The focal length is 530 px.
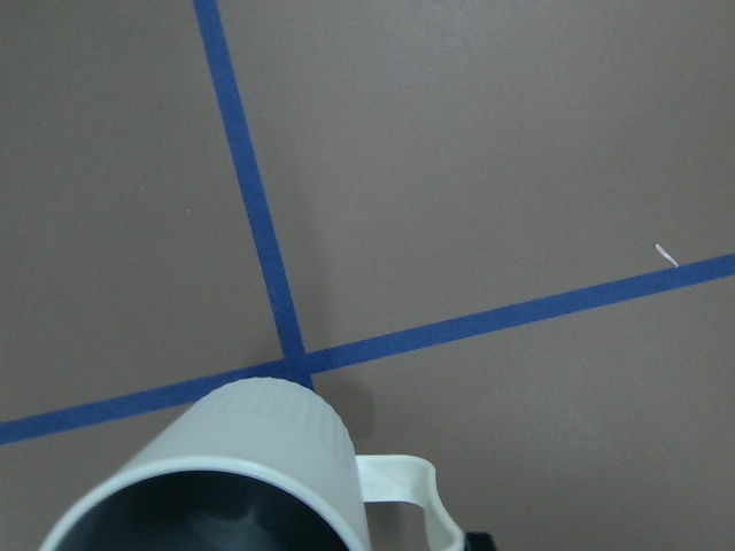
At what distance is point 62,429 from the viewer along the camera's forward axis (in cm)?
23.9

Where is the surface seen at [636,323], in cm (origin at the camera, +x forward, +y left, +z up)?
(24.7, -12.5, -2.3)

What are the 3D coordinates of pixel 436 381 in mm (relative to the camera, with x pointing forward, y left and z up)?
(245, -31, -50)

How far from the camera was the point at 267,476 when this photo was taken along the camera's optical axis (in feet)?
0.385

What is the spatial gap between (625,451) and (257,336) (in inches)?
7.09

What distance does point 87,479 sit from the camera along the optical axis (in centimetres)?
24.1

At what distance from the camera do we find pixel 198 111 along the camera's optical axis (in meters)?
0.236

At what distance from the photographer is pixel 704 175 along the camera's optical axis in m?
0.245

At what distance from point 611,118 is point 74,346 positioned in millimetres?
264

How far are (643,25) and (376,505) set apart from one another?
9.92 inches

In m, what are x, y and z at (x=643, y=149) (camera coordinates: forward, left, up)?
(0.244, -0.126, 0.057)

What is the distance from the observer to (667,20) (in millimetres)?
241

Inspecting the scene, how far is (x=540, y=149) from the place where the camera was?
242mm

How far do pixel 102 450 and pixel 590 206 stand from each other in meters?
0.249

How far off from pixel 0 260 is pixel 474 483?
0.238 meters

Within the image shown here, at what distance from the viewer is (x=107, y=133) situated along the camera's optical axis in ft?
0.771

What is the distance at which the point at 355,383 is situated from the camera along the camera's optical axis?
0.244 m

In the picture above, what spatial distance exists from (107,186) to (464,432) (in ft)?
0.644
